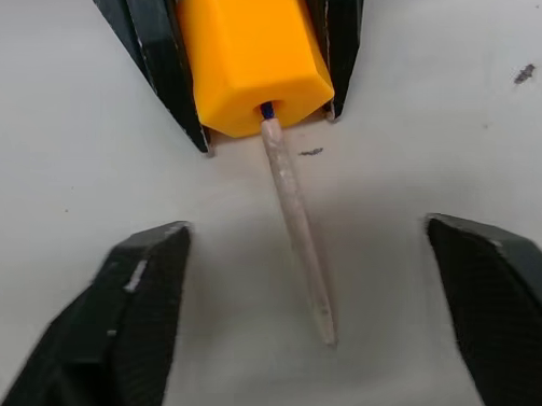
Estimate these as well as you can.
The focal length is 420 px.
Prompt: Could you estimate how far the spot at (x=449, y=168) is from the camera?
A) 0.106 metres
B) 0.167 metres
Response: A) 0.106 metres

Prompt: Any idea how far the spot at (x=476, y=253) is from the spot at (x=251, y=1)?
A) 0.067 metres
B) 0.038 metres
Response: A) 0.067 metres

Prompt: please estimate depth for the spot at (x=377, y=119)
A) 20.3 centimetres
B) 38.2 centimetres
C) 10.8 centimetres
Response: C) 10.8 centimetres

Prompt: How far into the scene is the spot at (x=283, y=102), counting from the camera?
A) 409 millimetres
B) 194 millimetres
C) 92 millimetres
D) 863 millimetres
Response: C) 92 millimetres

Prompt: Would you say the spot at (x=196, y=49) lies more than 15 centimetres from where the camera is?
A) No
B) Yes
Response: A) No

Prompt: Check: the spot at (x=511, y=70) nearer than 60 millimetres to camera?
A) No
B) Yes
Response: A) No

